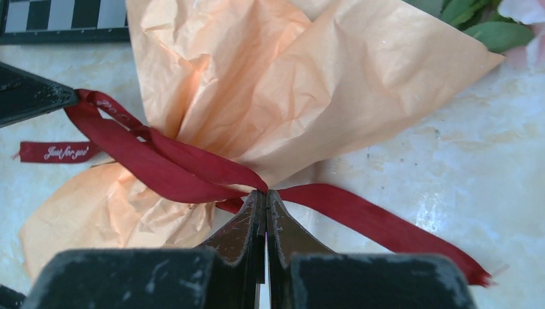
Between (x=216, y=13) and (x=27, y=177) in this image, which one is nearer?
(x=216, y=13)

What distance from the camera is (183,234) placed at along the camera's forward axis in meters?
0.200

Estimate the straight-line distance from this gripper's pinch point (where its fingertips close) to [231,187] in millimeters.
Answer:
28

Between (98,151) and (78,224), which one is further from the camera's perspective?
(98,151)

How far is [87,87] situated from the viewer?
1.024 ft

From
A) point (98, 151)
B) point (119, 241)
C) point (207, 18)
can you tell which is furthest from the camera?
point (98, 151)

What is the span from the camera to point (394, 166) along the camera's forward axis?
21.5 centimetres

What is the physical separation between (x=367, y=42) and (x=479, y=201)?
0.470 feet

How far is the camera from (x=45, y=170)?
32.3 centimetres

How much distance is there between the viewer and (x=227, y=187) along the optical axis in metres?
0.167

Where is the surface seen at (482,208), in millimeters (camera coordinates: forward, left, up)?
(196, -149, -37)

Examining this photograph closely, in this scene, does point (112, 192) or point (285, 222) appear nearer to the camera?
point (285, 222)

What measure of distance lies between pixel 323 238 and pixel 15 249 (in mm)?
363

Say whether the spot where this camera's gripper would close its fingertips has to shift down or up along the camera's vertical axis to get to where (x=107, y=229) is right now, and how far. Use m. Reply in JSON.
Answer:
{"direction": "down", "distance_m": 0.037}

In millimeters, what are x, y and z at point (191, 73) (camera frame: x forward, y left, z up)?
(171, 50, 51)

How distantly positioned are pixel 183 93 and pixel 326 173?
126 mm

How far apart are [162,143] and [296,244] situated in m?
0.128

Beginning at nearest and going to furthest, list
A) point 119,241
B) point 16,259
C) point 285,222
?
point 285,222
point 119,241
point 16,259

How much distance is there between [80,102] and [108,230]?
10.6 centimetres

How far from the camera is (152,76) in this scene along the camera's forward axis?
0.170 m

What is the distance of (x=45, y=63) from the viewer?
334 mm

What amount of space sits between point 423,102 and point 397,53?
0.040 metres

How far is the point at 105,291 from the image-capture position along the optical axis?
0.100ft

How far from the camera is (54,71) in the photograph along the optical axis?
329mm

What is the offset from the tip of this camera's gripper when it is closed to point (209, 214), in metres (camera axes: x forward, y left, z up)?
(0.056, 0.042, -0.022)

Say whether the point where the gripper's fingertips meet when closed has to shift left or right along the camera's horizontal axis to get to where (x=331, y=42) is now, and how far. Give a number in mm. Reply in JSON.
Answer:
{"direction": "right", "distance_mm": 35}

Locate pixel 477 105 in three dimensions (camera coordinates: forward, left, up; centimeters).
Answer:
(20.1, -15.0, 3.7)
